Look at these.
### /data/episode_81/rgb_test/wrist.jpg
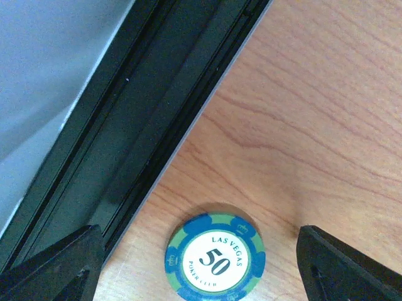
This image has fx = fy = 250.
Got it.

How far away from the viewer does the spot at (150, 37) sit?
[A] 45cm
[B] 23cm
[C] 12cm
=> C
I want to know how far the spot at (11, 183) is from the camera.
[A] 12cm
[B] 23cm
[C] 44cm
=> A
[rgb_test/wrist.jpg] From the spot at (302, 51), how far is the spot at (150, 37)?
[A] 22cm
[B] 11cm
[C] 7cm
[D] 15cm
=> C
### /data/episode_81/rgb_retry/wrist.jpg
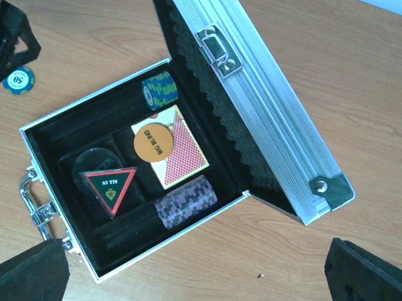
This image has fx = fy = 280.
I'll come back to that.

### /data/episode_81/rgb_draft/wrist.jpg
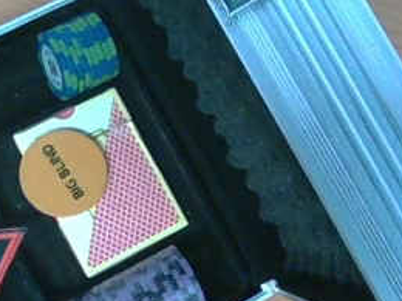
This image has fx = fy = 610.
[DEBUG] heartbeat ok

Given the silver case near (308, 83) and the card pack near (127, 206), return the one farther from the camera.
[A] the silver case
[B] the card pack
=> B
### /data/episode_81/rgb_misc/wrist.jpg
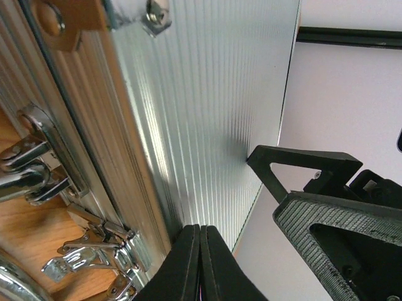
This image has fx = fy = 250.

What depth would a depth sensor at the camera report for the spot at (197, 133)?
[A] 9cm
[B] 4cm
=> A
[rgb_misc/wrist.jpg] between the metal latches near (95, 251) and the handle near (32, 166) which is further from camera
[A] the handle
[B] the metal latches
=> B
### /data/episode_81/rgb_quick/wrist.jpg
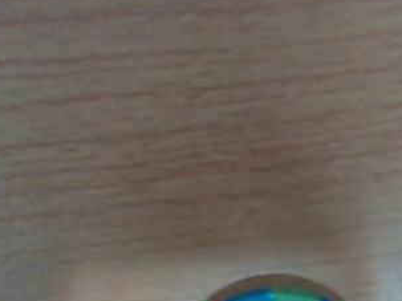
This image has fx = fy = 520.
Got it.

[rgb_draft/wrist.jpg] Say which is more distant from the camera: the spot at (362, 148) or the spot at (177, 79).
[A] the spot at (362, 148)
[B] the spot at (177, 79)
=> B
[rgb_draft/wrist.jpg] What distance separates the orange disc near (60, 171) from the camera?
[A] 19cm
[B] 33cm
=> B
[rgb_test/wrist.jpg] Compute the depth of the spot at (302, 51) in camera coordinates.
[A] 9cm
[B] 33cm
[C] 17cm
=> A
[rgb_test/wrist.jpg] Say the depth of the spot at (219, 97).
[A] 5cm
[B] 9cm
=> B
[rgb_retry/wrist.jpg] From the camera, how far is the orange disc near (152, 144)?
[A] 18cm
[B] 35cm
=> B
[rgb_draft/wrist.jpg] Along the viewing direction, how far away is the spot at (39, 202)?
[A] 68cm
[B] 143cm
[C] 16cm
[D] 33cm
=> D
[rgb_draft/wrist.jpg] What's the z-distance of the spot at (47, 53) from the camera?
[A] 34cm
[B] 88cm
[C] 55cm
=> A
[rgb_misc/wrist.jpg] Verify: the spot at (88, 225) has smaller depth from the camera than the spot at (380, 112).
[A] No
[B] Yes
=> B
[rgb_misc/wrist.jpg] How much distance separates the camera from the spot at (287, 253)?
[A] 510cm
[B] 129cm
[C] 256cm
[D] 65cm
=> D
